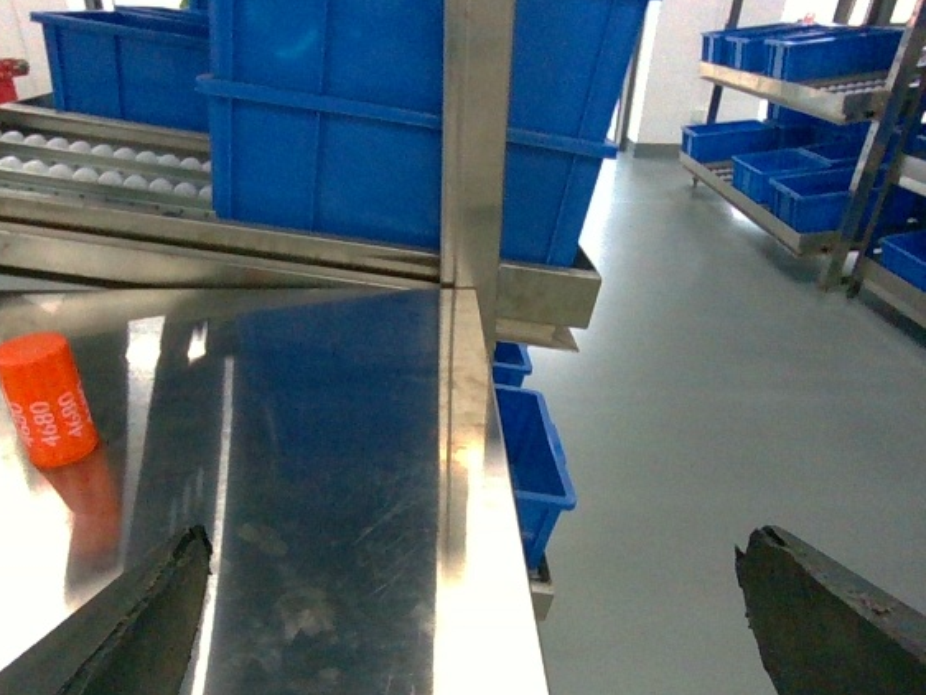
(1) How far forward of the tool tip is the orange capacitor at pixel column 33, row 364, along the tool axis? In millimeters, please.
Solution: 289 mm
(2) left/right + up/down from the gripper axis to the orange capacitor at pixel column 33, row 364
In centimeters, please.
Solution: 25.6 cm left, 12.3 cm down
